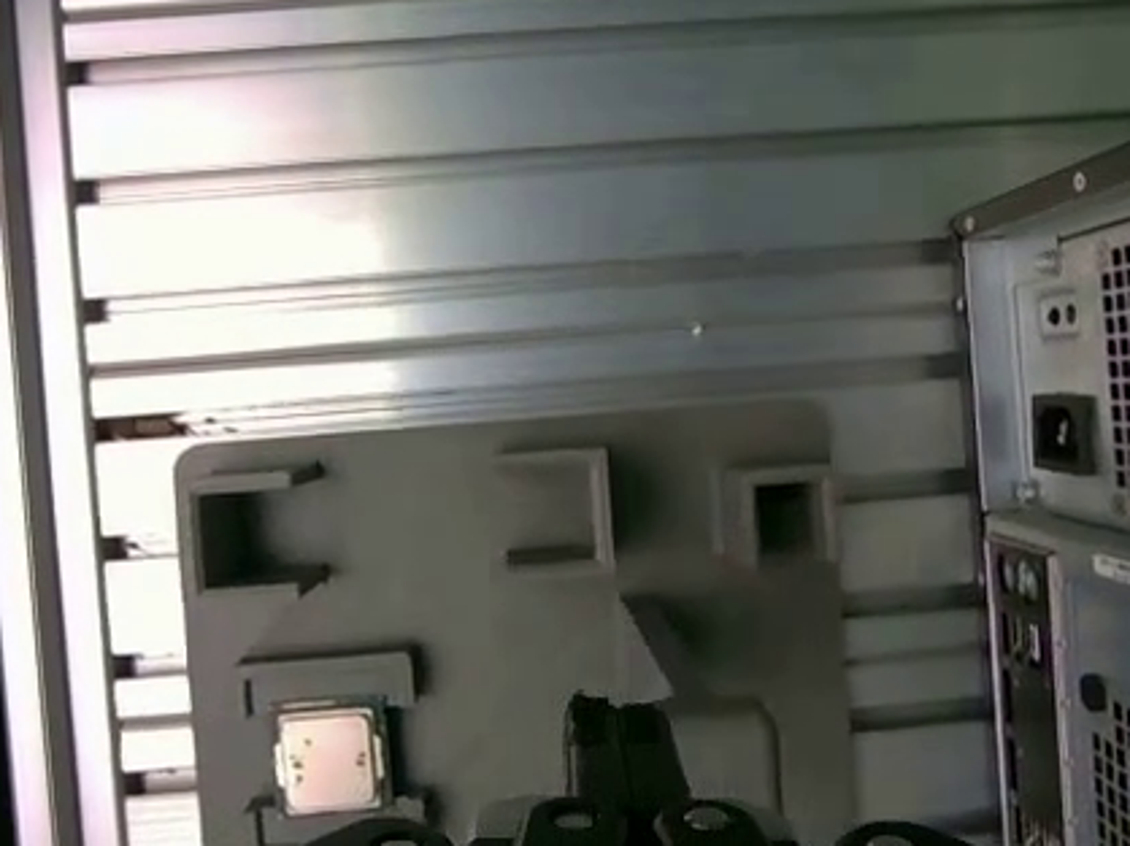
Input: Would taping a card over the right half of the image leave the cpu mostly uncovered?
Output: yes
Input: Swinging the camera left or right: which one points it more away from the cpu?
Output: right
